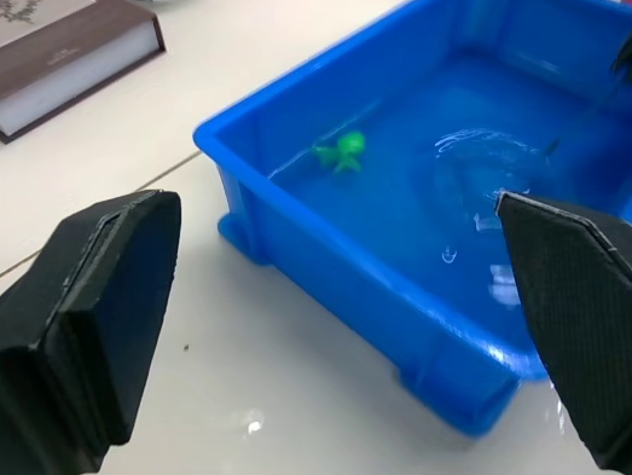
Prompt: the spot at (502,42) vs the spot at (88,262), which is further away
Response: the spot at (502,42)

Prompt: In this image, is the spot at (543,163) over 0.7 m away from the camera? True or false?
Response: false

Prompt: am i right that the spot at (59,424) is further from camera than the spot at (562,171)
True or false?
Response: false

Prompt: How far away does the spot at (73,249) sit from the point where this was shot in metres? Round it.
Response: 0.06 m

